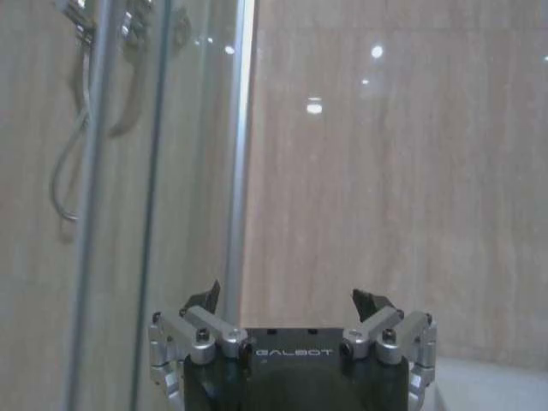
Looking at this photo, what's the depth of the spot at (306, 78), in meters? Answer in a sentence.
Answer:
The spot at (306, 78) is at a depth of 0.747 meters.
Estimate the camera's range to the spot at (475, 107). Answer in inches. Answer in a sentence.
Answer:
From the lens, the spot at (475, 107) is about 26.8 inches away.
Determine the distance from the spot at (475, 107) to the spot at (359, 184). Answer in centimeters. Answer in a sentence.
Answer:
Between the spot at (475, 107) and the spot at (359, 184), the distance is 31.9 centimeters.
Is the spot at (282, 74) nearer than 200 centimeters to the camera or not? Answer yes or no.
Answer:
Yes
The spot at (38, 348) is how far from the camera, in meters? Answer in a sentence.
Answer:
The spot at (38, 348) lies at roughly 0.774 meters from the camera.
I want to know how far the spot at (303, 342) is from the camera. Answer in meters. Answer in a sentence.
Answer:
The camera sees the spot at (303, 342) at a depth of 0.127 meters.
